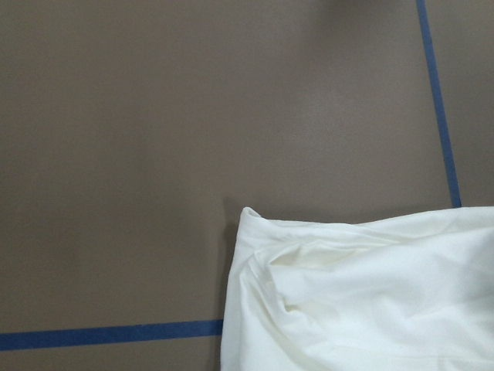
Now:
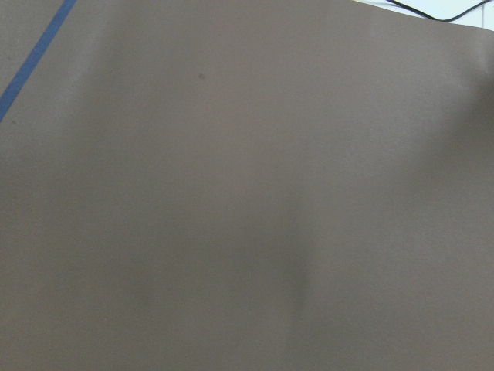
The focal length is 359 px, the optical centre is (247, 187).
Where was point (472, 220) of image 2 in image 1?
[392, 53]
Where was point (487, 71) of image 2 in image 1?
out of view
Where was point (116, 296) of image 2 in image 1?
[120, 155]
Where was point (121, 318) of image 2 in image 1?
[130, 171]
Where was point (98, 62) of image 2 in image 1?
out of view
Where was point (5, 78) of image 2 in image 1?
out of view
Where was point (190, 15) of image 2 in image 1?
out of view
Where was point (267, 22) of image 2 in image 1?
out of view
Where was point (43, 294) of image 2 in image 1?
[51, 165]
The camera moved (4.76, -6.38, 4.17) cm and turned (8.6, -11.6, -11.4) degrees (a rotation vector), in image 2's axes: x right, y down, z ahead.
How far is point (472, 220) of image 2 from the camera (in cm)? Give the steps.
Match in image 1: (392, 53)
Lens distortion: small
Without the rotation = (392, 53) rotated by (-8.6, 11.6, 11.4) degrees = (498, 140)
Disparity in y = 140 − 220 = -80 px
Pixels from centre = 140 − 187 = -47 px
Depth = (focal length × move down − pixels from centre × move ahead) / disparity = (359 × (-6.38) − (-47) × 4.17) / (-80) = (-2290.42 − (-195.99)) / (-80) = -2094.43 / (-80) = 26.2 cm
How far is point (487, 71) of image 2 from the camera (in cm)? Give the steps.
Match in image 1: out of view, so can't triangulate
Depth by eye ≈ 30.8 cm
